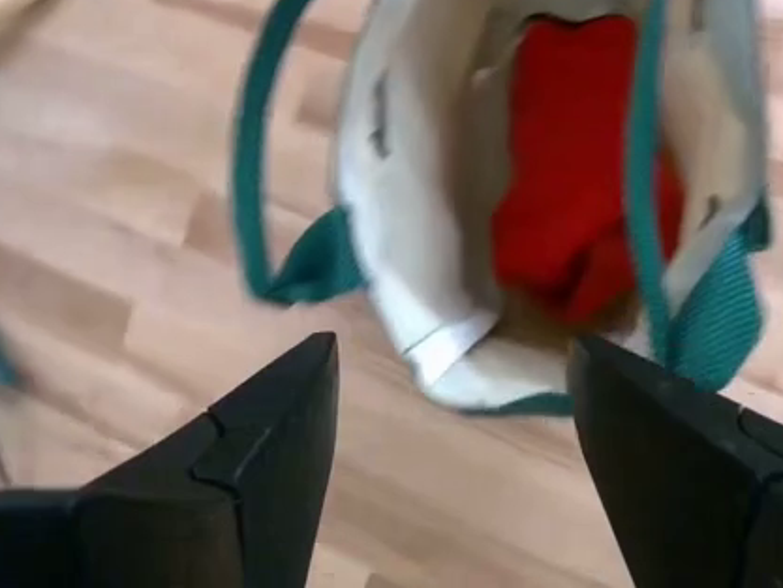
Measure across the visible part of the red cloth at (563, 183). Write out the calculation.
Physical span ~ 13.7 cm
Opposite edges: (562, 320), (565, 23)
Span in the image = sqrt((565 - 562)**2 + (320 - 23)**2) = 297 px
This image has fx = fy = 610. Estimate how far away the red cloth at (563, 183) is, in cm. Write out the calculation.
Depth = focal length * physical span / span in the image = 610 * 13.7 / 297 = 28.1 cm
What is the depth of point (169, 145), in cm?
37.3
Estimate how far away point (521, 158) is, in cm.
28.6
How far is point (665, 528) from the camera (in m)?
0.075
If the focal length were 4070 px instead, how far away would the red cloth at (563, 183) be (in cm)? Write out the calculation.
Depth = focal length * physical span / span in the image = 4070 * 13.7 / 297 = 187.7 cm
